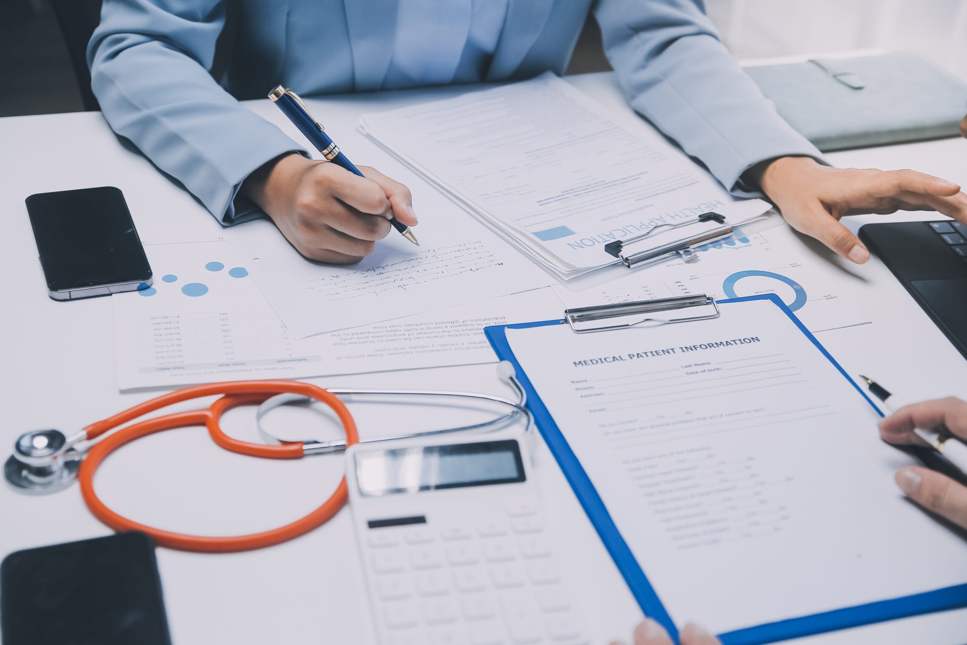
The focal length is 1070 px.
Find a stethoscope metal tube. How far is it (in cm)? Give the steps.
Position in the image: (404, 393)
Edges: (255, 424), (526, 402)
Span in pixels = √((526 - 255)² + (424 - 402)²) = 272 px
Physical span ≈ 15.0 cm
Depth = focal length × physical span / span in pixels = 1070 × 15.0 / 272 = 59.0 cm
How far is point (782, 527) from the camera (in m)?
0.552
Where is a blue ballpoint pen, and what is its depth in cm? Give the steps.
Position in the image: (321, 139)
Edges: (275, 87), (418, 246)
Span in pixels = √((418 - 275)² + (246 - 87)²) = 214 px
Physical span ≈ 13.6 cm
Depth = focal length × physical span / span in pixels = 1070 × 13.6 / 214 = 68.0 cm
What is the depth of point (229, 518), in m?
0.537
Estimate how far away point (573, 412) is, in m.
0.603
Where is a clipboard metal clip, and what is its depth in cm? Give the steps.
Position in the image: (639, 310)
Edges: (564, 318), (717, 305)
Span in pixels = √((717 - 564)² + (318 - 305)²) = 154 px
Physical span ≈ 9.6 cm
Depth = focal length × physical span / span in pixels = 1070 × 9.6 / 154 = 66.7 cm
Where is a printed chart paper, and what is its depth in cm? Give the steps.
Position in the image: (255, 339)
Edges: (116, 323), (557, 315)
Span in pixels = √((557 - 116)² + (323 - 315)²) = 441 px
Physical span ≈ 26.6 cm
Depth = focal length × physical span / span in pixels = 1070 × 26.6 / 441 = 64.5 cm
